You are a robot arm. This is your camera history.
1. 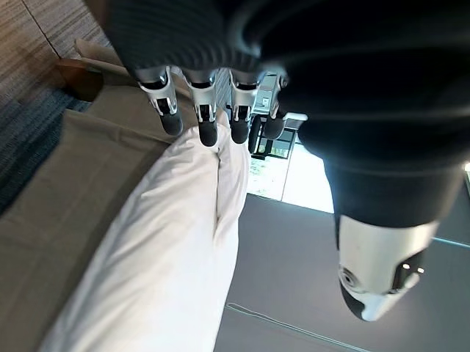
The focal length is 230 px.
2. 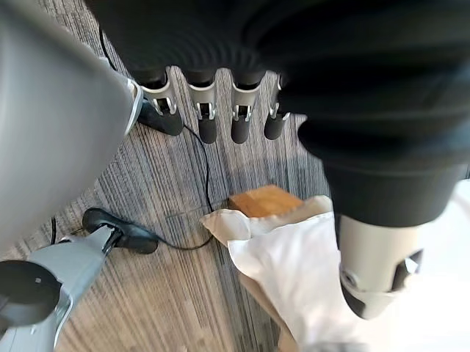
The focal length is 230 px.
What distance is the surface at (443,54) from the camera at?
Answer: 4.7 centimetres
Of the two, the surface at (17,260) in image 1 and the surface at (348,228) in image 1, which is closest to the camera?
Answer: the surface at (348,228) in image 1
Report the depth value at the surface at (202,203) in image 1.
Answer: 46.8 centimetres
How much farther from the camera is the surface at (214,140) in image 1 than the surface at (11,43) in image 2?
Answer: 7.0 centimetres
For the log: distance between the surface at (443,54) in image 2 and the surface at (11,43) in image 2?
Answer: 15.9 centimetres
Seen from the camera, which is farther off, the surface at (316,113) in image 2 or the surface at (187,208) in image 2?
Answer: the surface at (187,208) in image 2
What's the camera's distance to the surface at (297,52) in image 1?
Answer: 5.8 centimetres
